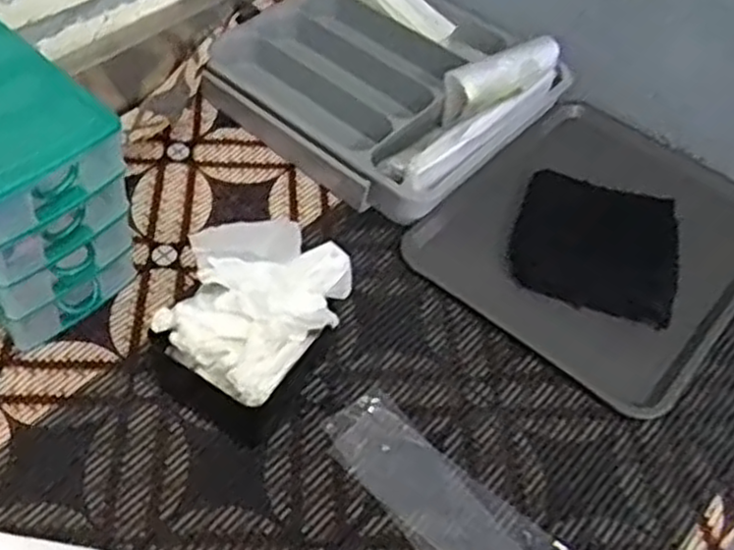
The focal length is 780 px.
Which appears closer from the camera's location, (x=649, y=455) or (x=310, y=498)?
(x=310, y=498)

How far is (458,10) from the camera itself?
1040mm

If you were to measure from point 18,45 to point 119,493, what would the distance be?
392mm

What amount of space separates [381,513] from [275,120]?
1.439 feet

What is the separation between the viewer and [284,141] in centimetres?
86.6

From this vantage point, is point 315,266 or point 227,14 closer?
point 315,266

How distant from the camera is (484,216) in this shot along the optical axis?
0.959 metres

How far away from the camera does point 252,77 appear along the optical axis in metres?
0.940

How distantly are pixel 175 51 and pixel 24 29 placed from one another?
0.636 ft

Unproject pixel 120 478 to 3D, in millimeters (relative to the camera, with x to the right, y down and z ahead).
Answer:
(-204, 167, 628)

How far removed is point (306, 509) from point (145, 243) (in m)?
0.322

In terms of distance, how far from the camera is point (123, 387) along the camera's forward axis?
0.678m

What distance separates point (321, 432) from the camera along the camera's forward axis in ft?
2.229

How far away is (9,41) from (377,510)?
1.658ft

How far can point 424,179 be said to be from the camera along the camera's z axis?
0.808 m

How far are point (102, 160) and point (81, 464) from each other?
0.825ft

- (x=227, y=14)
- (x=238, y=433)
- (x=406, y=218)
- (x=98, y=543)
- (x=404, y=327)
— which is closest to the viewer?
(x=98, y=543)

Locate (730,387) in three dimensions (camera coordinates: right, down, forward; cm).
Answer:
(33.5, 10.3, 78.7)

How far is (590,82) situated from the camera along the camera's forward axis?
1326 millimetres

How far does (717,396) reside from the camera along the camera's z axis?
77.6cm

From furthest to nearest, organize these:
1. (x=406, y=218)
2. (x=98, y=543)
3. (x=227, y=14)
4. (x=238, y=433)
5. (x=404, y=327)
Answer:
1. (x=227, y=14)
2. (x=406, y=218)
3. (x=404, y=327)
4. (x=238, y=433)
5. (x=98, y=543)

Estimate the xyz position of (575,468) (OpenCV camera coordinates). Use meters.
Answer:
(0.172, 0.162, 0.698)

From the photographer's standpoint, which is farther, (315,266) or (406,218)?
(406,218)
